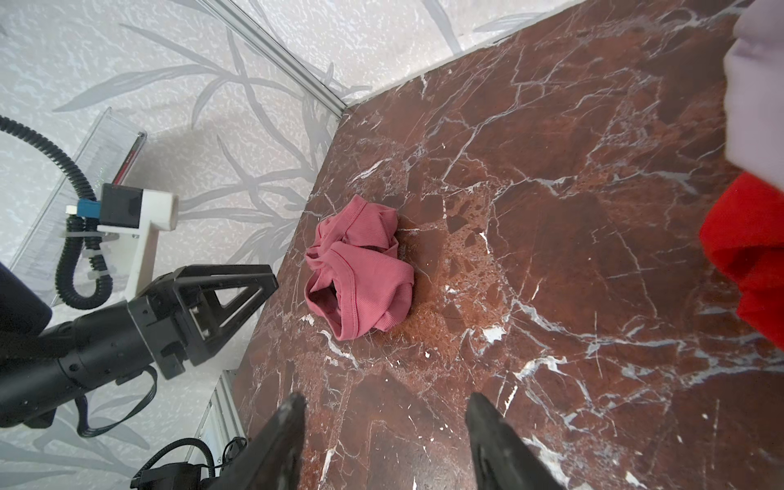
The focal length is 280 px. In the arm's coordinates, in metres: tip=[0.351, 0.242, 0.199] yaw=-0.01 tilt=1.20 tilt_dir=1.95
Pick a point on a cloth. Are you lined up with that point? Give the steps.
Cloth: at (360, 271)
Spot straight below the gripper: (554, 420)
Offset right in the picture ≈ -0.161 m
Offset up in the picture ≈ 0.156 m
Picture right, in the arm's axes = (cos(yaw), sin(yaw)) = (cos(-0.01), sin(-0.01)) = (1.000, -0.010)
Picture up, in the arm's axes = (-sin(yaw), cos(yaw)) = (0.010, 1.000)
Move = offset right × picture right + offset up × picture up = -0.161 × (1.000, -0.010) + 0.156 × (0.010, 1.000) = (-0.159, 0.158) m
Goal = tip + move = (0.351, 0.242) + (-0.159, 0.158) = (0.192, 0.400) m
Length of the move = √((-0.159)² + 0.158²) = 0.224 m
Lined up (within 0.02 m)? 0.224 ≥ 0.02, so no
